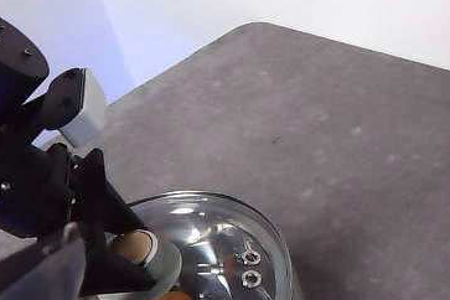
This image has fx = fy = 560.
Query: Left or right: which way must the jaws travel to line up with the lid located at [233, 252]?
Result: left
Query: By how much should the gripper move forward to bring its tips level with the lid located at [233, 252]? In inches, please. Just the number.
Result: 13.4
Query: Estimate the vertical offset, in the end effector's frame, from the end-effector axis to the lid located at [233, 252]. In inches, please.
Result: 9.0 down
